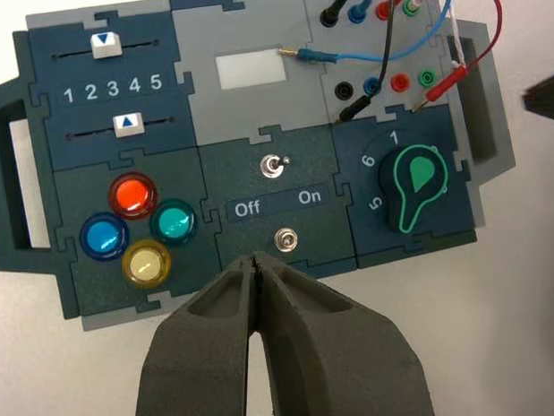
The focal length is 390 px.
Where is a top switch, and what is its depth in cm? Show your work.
Pixel: (106, 41)
Endpoints: (91, 47), (120, 42)
Apparent span = √((120 - 91)² + (47 - 42)²) = 29 px
Actual span ≈ 1.9 cm
Depth = focal length · actual span / apparent span = 390 · 1.9 / 29 = 25.6 cm
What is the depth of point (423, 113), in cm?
29.7
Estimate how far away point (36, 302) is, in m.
0.34
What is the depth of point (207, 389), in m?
0.07
